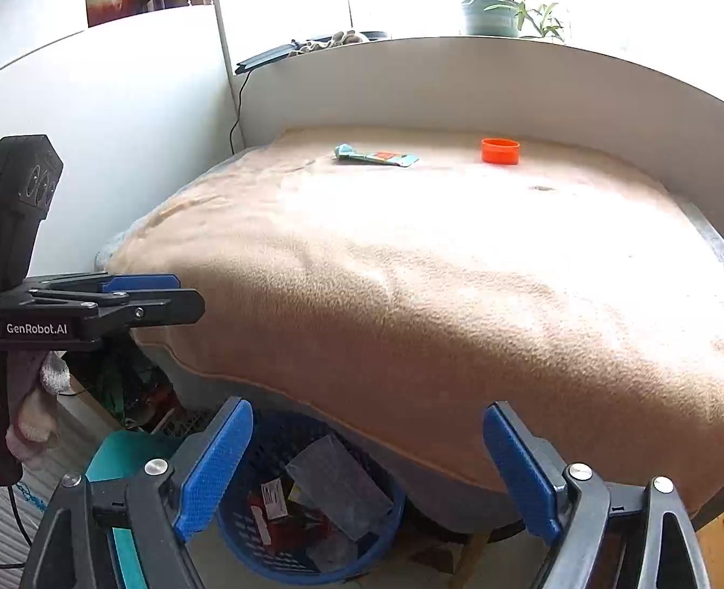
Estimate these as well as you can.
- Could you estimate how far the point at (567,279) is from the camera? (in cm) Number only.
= 17
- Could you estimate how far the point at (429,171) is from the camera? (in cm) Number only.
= 32
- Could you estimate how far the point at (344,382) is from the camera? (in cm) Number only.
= 20
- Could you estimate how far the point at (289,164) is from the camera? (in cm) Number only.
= 43
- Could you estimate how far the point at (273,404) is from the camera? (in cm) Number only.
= 36
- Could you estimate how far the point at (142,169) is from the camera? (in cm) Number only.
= 48
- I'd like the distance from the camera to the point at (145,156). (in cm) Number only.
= 47
